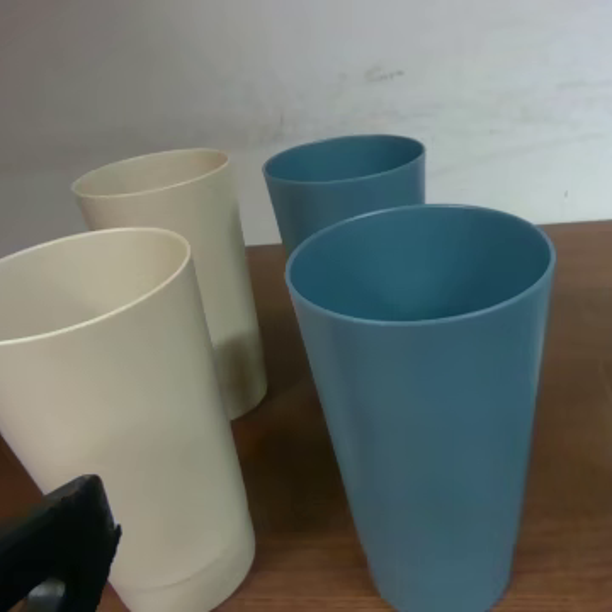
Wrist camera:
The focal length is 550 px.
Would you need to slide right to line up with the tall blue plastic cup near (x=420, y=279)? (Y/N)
Y
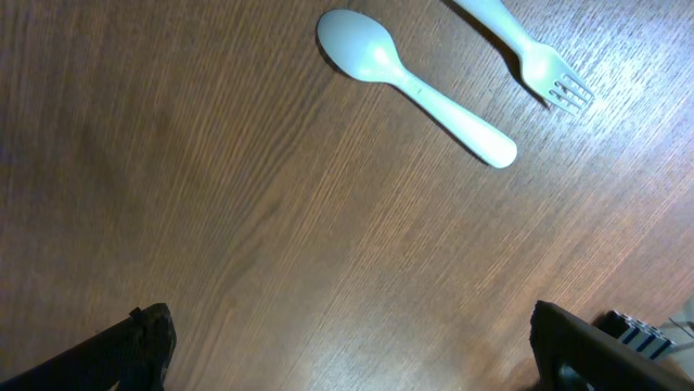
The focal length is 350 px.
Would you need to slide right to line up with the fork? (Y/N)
Y
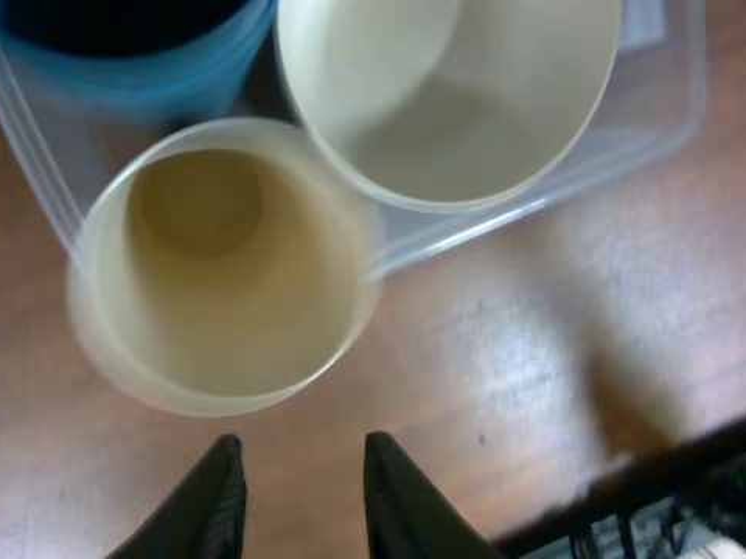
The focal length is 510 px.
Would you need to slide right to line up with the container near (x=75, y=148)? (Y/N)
N
